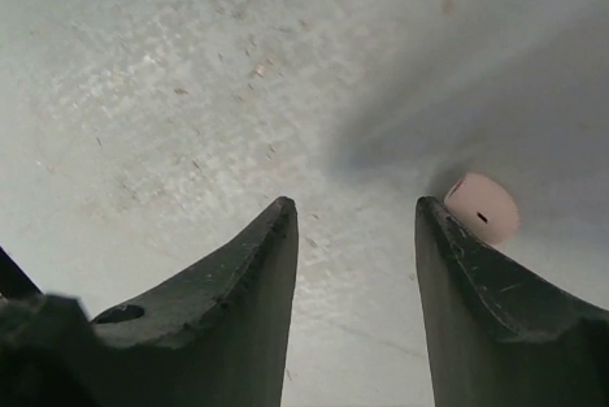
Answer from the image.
Please report the left/right offset of the tan earbud from the gripper. Reply in plain English.
Answer:
Close to 3.3 cm right.
